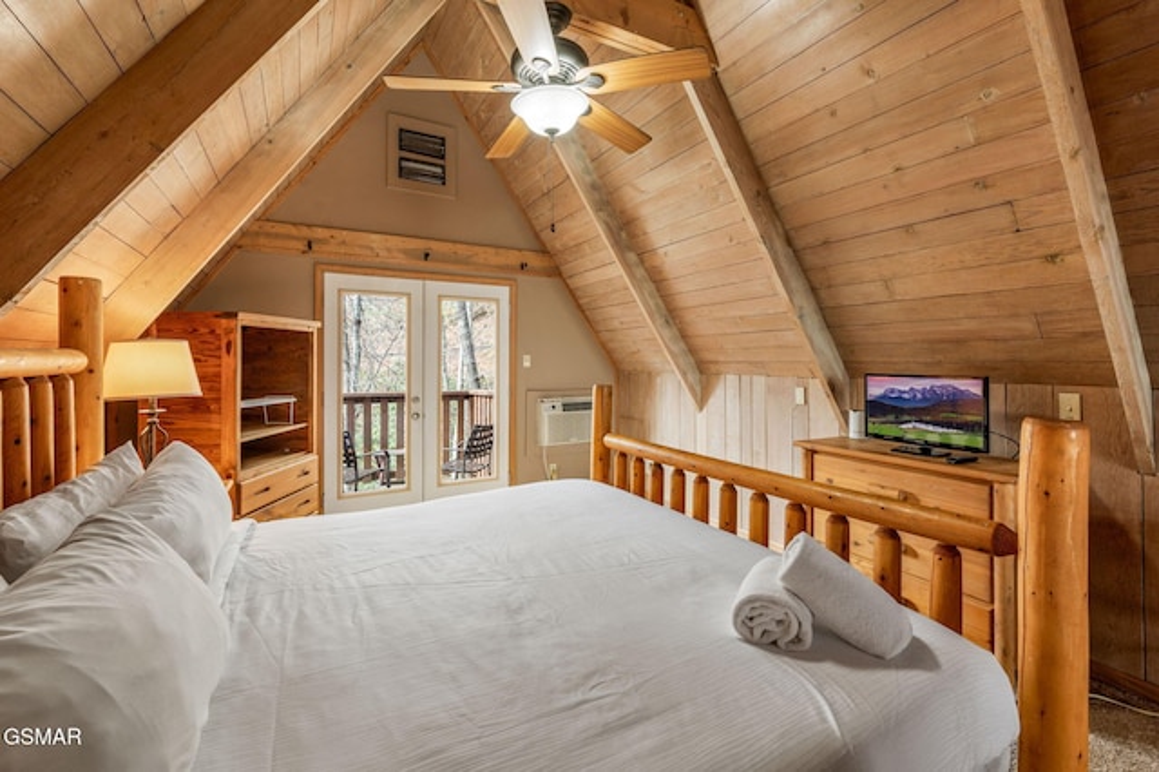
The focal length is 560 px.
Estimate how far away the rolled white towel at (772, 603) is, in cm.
111.3
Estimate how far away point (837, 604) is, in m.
1.121
